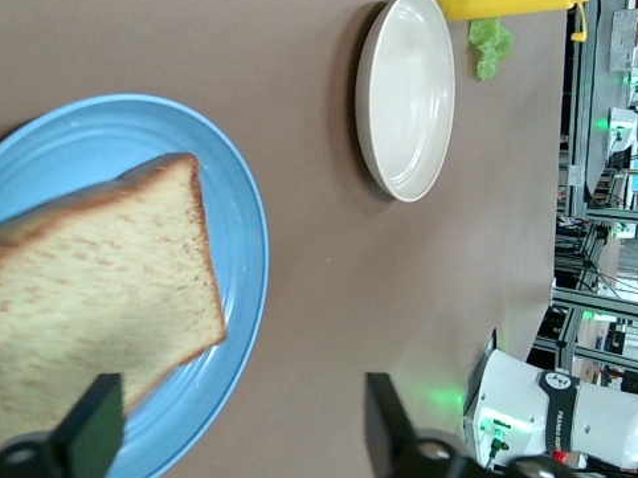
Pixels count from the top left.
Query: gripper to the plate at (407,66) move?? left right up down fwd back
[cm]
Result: right 14.0 centimetres, up 16.2 centimetres and forward 36.6 centimetres
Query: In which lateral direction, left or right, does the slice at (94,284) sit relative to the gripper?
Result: left
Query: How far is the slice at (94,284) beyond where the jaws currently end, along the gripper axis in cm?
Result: 6.6 centimetres
